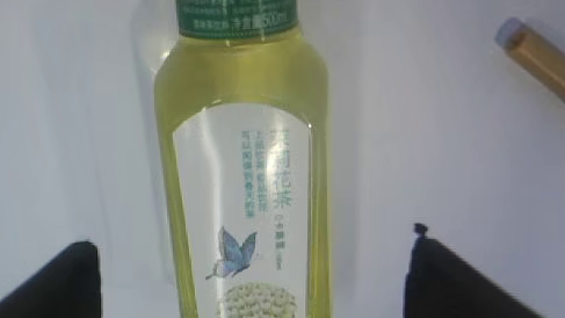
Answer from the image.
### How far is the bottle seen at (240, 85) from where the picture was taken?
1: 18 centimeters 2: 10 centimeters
1

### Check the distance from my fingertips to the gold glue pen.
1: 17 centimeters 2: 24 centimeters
1

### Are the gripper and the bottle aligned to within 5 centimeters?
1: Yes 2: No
1

